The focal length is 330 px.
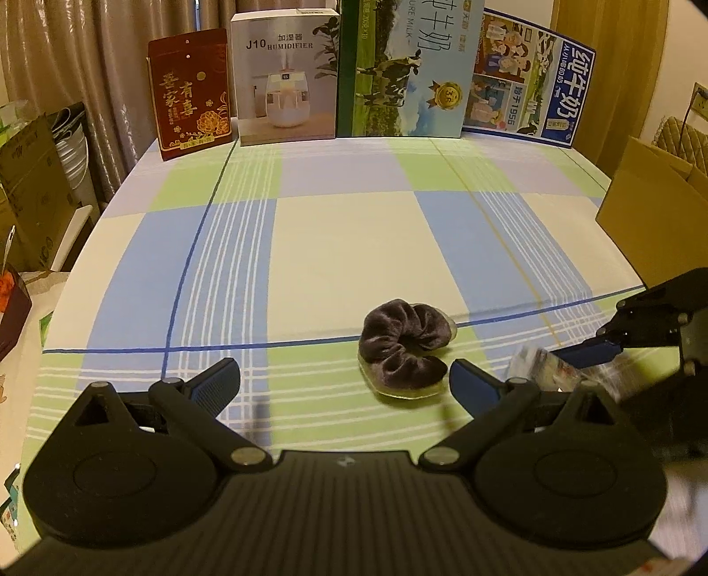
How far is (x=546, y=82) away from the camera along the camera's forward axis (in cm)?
42.4

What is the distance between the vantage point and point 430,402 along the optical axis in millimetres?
185

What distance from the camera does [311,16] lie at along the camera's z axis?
300mm

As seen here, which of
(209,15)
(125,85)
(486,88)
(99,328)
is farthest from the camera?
(125,85)

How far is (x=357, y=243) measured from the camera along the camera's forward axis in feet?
0.922

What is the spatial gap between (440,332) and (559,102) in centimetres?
56.0

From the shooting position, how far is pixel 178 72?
31.5 cm

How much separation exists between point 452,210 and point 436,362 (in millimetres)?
199

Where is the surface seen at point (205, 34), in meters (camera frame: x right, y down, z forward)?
(-0.173, -0.302, 0.296)

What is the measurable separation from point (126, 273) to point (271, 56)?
0.977 feet

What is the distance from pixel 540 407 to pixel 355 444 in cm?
11.4

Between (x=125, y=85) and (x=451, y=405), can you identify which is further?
(x=125, y=85)

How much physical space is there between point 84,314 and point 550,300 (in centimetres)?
39.3

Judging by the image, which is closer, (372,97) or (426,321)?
(426,321)

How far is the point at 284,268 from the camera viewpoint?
0.256m

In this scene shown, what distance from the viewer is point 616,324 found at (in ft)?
0.577

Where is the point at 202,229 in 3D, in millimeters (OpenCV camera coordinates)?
(-134, -48, 287)

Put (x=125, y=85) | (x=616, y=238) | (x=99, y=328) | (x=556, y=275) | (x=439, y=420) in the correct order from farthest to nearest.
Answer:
(x=125, y=85), (x=616, y=238), (x=556, y=275), (x=99, y=328), (x=439, y=420)

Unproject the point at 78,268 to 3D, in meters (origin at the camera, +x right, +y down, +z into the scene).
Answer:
(-0.259, -0.012, 0.244)

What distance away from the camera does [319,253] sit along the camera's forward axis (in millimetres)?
271

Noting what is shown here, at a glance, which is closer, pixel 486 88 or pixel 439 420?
pixel 439 420

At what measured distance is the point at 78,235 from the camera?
0.841m

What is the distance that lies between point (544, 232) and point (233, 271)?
1.031 feet
